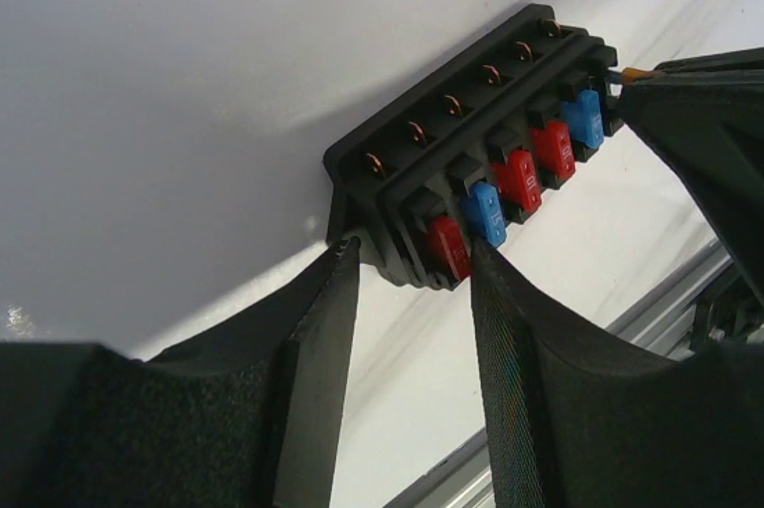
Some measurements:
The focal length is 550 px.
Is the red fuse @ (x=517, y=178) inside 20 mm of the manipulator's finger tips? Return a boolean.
false
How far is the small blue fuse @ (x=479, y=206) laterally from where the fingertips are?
23 mm to the right
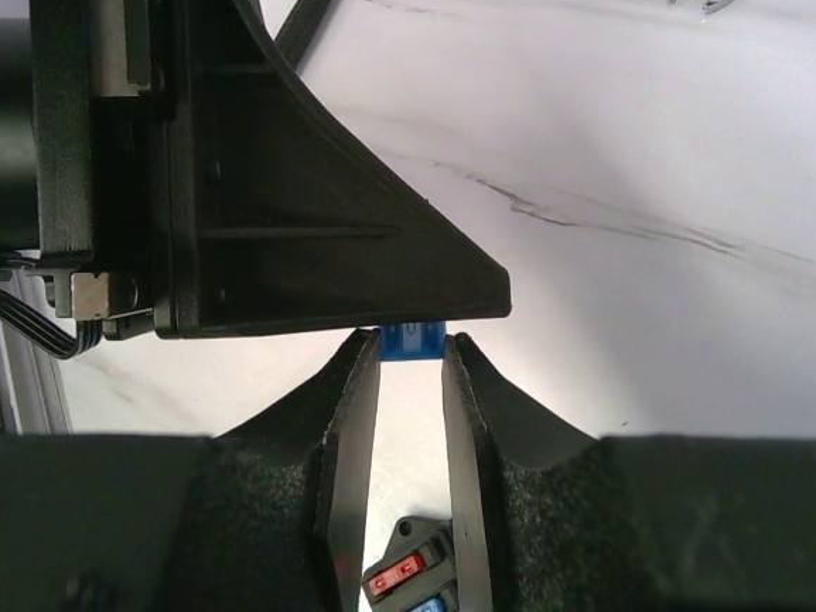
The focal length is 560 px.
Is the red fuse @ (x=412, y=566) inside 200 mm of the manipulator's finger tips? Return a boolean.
true
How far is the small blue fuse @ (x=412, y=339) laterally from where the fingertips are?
3 mm to the right
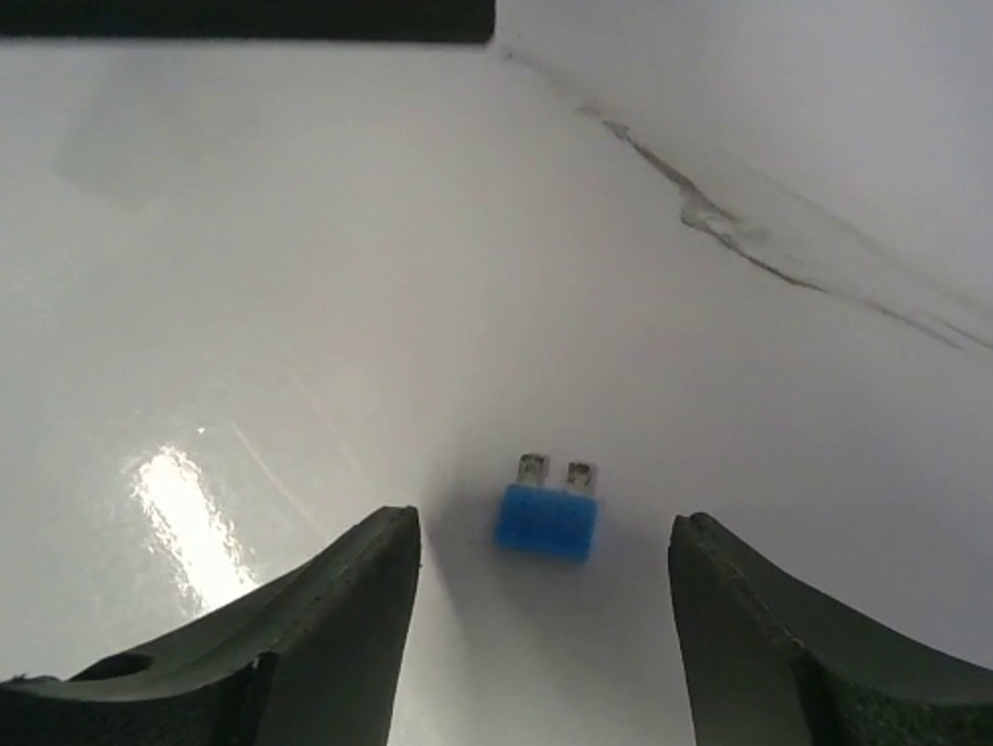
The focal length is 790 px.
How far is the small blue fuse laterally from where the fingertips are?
3 mm to the right
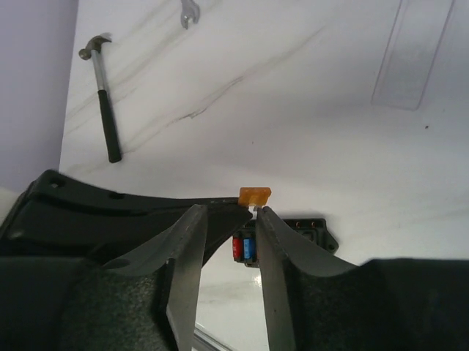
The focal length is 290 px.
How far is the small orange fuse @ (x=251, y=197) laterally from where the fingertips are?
15 mm to the right
